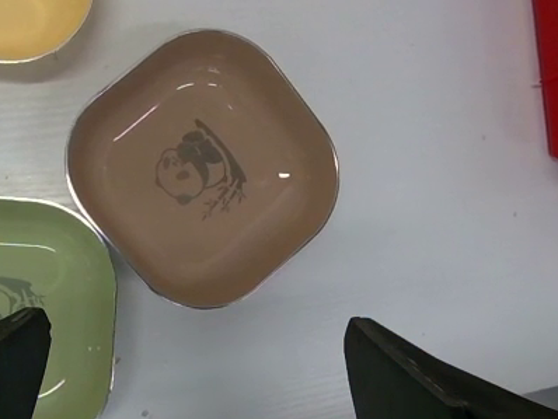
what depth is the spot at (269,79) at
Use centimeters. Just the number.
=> 35.0
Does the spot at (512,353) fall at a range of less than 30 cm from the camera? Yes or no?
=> No
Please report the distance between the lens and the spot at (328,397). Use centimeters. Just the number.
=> 37.0
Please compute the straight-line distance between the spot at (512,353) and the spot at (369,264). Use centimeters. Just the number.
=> 13.7
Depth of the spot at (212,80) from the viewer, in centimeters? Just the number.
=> 35.2
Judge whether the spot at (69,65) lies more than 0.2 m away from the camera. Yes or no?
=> Yes
